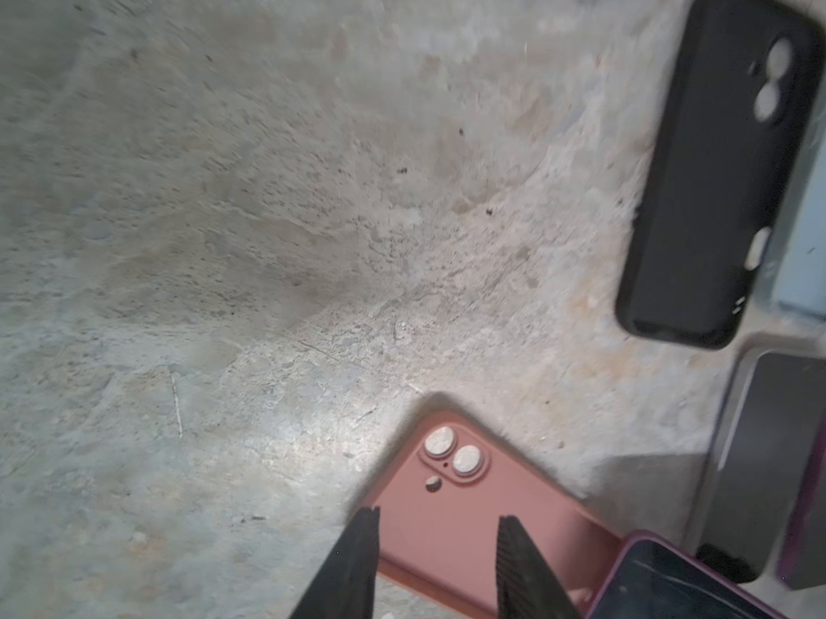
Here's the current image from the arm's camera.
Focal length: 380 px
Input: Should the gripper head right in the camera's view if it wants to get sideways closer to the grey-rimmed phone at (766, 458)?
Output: yes
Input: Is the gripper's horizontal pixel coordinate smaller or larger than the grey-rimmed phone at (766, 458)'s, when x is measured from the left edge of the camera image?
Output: smaller
